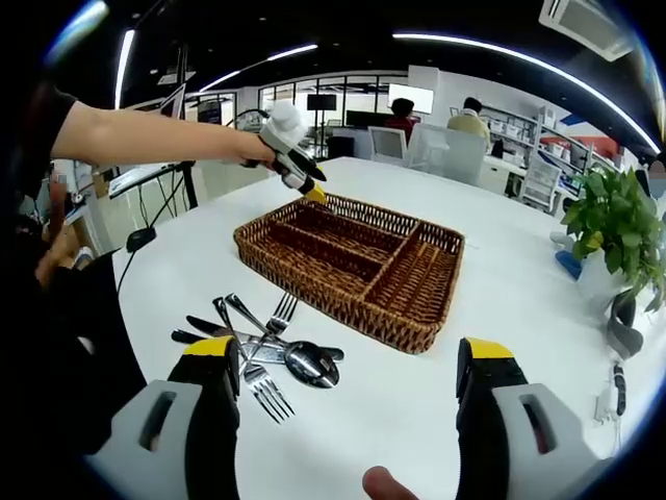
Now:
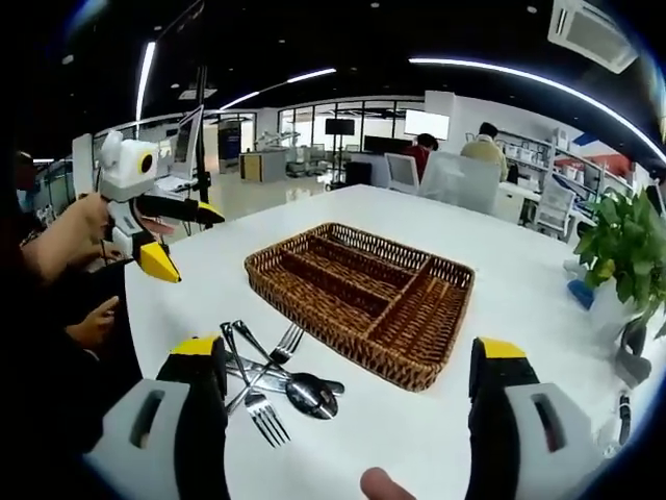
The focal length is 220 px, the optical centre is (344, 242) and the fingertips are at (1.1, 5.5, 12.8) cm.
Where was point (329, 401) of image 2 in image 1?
[329, 369]
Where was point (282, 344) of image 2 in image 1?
[277, 313]
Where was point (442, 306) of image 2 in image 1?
[434, 270]
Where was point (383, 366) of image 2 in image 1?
[381, 329]
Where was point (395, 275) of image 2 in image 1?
[386, 240]
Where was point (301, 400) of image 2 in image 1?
[301, 370]
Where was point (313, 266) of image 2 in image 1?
[303, 233]
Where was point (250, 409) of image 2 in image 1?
[250, 385]
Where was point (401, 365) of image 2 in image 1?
[399, 326]
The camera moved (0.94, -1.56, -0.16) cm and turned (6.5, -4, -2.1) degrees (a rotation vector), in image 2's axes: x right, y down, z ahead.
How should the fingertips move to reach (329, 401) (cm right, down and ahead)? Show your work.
Match in image 1: (329, 369)
Lens distortion: too large to triangulate
Depth by eye ≈ 19.3 cm
Right of the camera ≈ -1.7 cm
Down from the camera ≈ 17.3 cm
Offset = (right, down, depth) − fingertips = (-1.7, 17.3, 19.3) − (1.1, 5.5, 12.8) = (-2.8, 11.8, 6.5) cm
If I closed now, would that point be between the fingertips? no
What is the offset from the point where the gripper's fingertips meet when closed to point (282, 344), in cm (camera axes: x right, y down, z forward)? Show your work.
Match in image 1: (277, 313)
Lens distortion: small
Without the rotation = (277, 313) rotated by (-6.5, 4, 2.1) degrees = (288, 338)
Parallax in x = 288 − 282 = 6 px, too small to triangulate
Depth by eye ≈ 26.7 cm
Right of the camera ≈ -8.4 cm
Down from the camera ≈ 13.9 cm
Offset = (right, down, depth) − fingertips = (-8.4, 13.9, 26.7) − (1.1, 5.5, 12.8) = (-9.5, 8.4, 13.9) cm
If I closed now, would that point be between the fingertips? no
